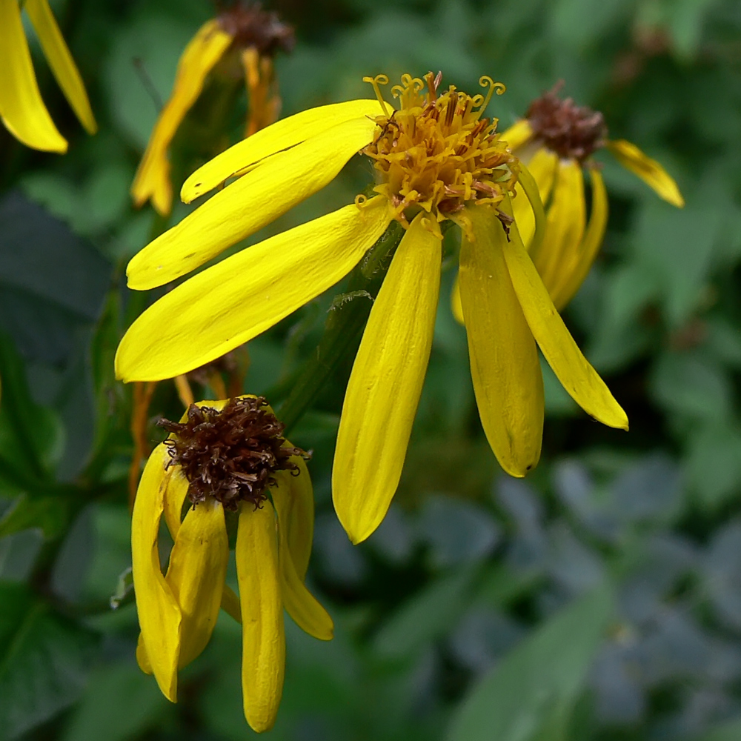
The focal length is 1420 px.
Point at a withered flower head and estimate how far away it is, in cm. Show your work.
Pixel: (230, 451)
Edges: (167, 447), (305, 456)
Span in the image = √((305 − 167)² + (456 − 447)²) = 138 px
Actual span ≈ 1.1 cm
Depth = focal length × actual span ÷ span in the image = 1420 × 1.1 ÷ 138 = 11.3 cm
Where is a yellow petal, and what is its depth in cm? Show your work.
Pixel: (387, 383)
Edges: (352, 539), (423, 212)
Span in the image = √((423 − 352)² + (539 − 212)²) = 335 px
Actual span ≈ 2.5 cm
Depth = focal length × actual span ÷ span in the image = 1420 × 2.5 ÷ 335 = 10.6 cm
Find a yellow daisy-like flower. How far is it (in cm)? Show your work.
Pixel: (401, 313)
Edges: (183, 195), (624, 413)
Span in the image = √((624 − 183)² + (413 − 195)²) = 492 px
Actual span ≈ 3.7 cm
Depth = focal length × actual span ÷ span in the image = 1420 × 3.7 ÷ 492 = 10.7 cm
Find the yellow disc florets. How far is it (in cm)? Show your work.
Pixel: (439, 149)
Edges: (364, 79), (497, 202)
Span in the image = √((497 − 364)² + (202 − 79)²) = 181 px
Actual span ≈ 1.5 cm
Depth = focal length × actual span ÷ span in the image = 1420 × 1.5 ÷ 181 = 11.8 cm
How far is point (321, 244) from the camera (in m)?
0.108
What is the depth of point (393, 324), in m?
0.107
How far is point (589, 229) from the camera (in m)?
0.143
